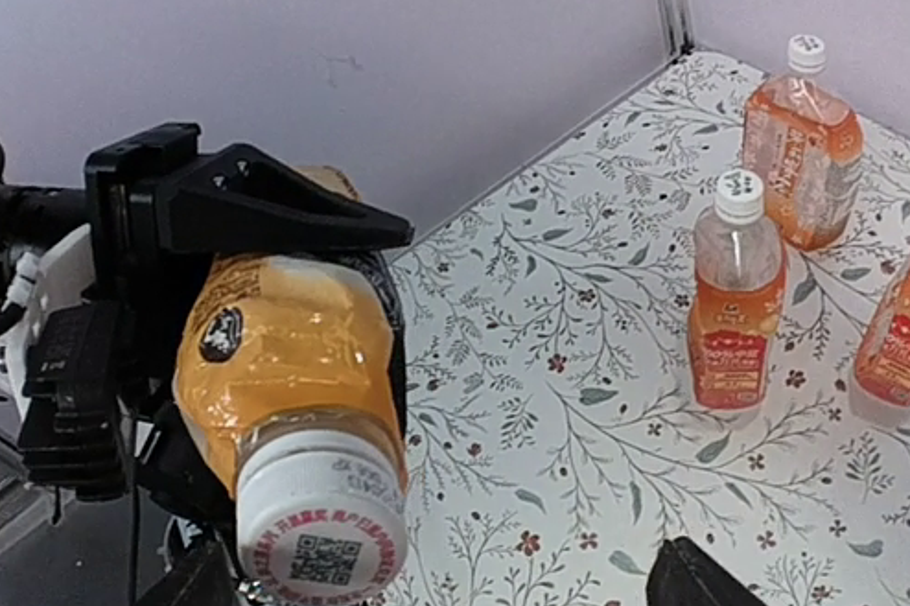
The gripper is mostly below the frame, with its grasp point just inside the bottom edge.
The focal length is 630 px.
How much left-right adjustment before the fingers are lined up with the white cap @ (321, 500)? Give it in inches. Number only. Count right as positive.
-0.7
